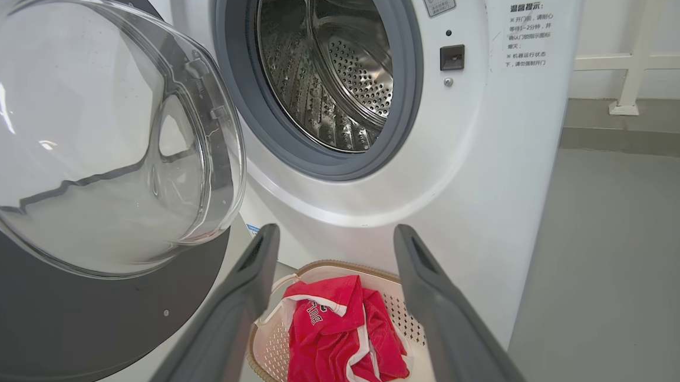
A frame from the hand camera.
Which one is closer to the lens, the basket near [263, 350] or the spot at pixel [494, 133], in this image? spot at pixel [494, 133]
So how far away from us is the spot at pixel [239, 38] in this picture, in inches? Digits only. 19.6
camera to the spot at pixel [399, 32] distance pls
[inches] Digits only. 12.6
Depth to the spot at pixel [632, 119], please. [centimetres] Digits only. 95.8
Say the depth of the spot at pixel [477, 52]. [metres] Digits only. 0.292
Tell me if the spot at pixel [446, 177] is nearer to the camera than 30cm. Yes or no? no
